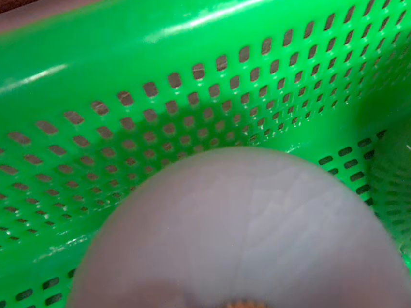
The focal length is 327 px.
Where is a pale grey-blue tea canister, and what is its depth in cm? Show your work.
Position in the image: (233, 230)
Edge pixels: (74, 277), (410, 277)
Span in pixels = 410 - 74 = 336 px
Real span ≈ 7.4 cm
Depth = focal length * real span / span in pixels = 327 * 7.4 / 336 = 7.2 cm
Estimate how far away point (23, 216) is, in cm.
12.1
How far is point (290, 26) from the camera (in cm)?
9.5
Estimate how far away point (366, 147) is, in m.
0.172
